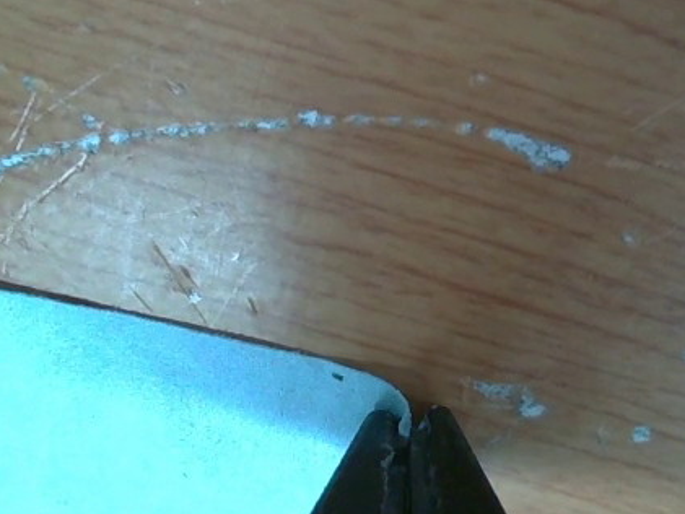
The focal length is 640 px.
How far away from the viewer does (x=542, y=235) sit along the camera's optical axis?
0.262 ft

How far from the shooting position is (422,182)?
0.080 m

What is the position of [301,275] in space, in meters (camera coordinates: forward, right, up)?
(0.088, -0.005, -0.002)

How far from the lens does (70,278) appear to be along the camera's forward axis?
9.4cm

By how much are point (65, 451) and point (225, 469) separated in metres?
0.026

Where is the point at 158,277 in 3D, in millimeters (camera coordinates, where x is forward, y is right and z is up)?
(92, -25, -3)

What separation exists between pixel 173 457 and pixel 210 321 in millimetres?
27

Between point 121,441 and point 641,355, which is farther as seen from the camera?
point 121,441

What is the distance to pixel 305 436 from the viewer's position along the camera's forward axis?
10.0 centimetres

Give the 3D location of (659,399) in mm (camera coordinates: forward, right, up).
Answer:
(88, 45, -20)

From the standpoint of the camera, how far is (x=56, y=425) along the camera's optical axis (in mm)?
106

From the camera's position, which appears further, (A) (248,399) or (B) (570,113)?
(A) (248,399)

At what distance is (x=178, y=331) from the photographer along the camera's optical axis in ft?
0.311

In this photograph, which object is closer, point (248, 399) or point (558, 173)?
point (558, 173)

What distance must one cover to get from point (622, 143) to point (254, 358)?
0.191 ft

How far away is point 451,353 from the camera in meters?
0.090

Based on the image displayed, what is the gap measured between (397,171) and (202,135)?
0.082 feet

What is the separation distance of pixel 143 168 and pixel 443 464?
0.053 m

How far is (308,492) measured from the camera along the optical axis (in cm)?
10.5

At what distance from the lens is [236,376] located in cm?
9.7
